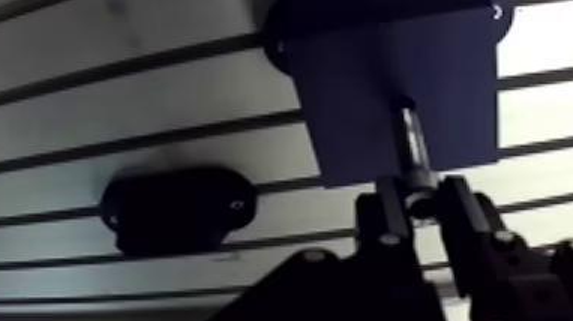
Need to know if the dark blue block seen at <392, 50> is further from the camera than the surface at <530, 32>. (yes/no) No.
I'm wondering how far the dark blue block seen at <392, 50> is from the surface at <426, 3>. 21 millimetres.
So how far away from us is the surface at <461, 95> in this picture? 206 millimetres.
How far into the scene is the surface at <176, 258>, counting from the camera? 401 millimetres.
Seen from the camera, which is farther off, the surface at <426, 3> or the surface at <203, 33>? The surface at <203, 33>.
Q: distance between the surface at <203, 33> and the surface at <494, 74>? 142 millimetres.
From the surface at <132, 293>, how far is the surface at <176, 258>? 65 millimetres.
